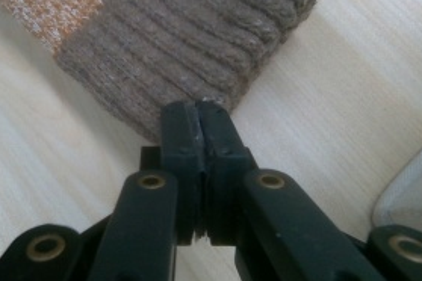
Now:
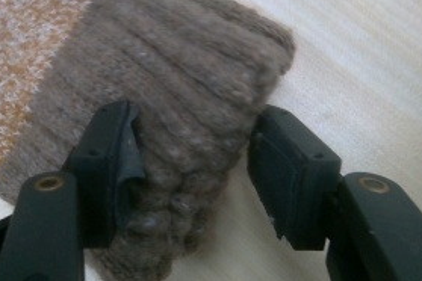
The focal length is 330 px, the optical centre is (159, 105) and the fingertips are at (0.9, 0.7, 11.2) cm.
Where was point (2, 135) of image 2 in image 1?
[73, 15]
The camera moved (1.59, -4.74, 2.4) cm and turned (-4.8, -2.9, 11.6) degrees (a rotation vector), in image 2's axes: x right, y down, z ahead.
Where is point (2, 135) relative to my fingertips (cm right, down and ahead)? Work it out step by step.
Match in image 1: (73, 15)
Lens distortion: small
Corrected for the turn = (73, 15) rotated by (4.8, 2.9, -11.6) degrees = (69, 4)
Shift in y = 4 - 135 = -131 px
Pixels from centre = 4 - 105 = -101 px
Depth = (focal length · move down - pixels from centre · move ahead) / shift = (330 · (-4.74) - (-101) · 2.4) / (-131) = (-1564.2 - (-242.4)) / (-131) = -1321.8 / (-131) = 10.1 cm
Right of the camera = (x - centre x) · depth / focal length = (2 - 159) · 10.1 / 330 = -4.8 cm
Down from the camera = (y - centre y) · depth / focal length = (135 - 105) · 10.1 / 330 = 0.9 cm
From the fingertips = (right, down, depth) - fingertips = (-4.8, 0.9, 10.1) - (0.9, 0.7, 11.2) = (-5.7, 0.2, -1.1) cm
Would closing now pinch that exact spot? no
